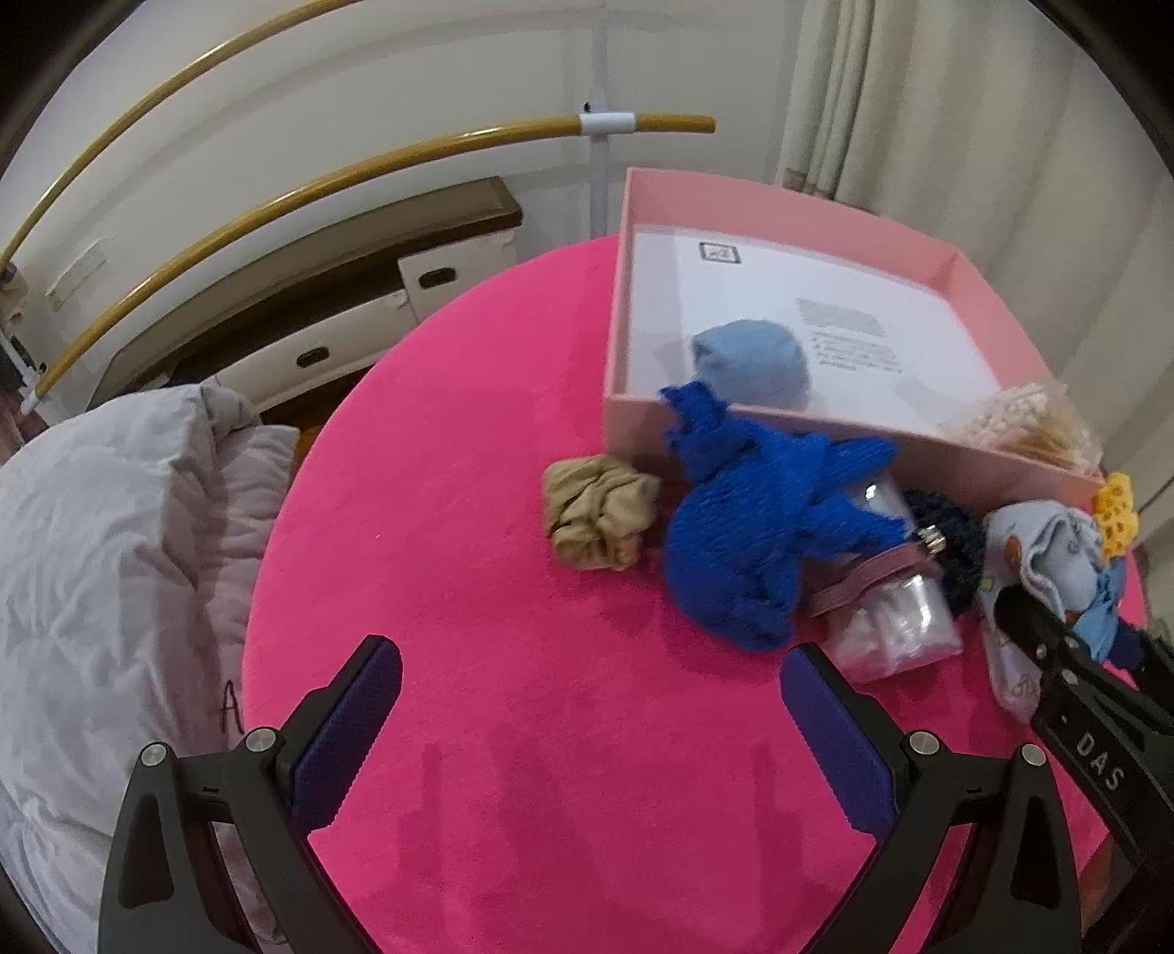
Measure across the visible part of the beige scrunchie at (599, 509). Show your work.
Real size ≈ 4.1 cm
Edge pixels: (599, 568), (601, 455)
Apparent size = sqrt((601 - 599)^2 + (568 - 455)^2) = 113 px
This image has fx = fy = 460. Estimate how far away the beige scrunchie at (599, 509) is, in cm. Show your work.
Depth = focal length * real size / apparent size = 460 * 4.1 / 113 = 16.7 cm
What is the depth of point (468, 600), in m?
0.170
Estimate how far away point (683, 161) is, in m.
1.103
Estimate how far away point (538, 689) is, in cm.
15.4
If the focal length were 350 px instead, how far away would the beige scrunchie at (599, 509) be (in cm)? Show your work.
Depth = focal length * real size / apparent size = 350 * 4.1 / 113 = 12.7 cm
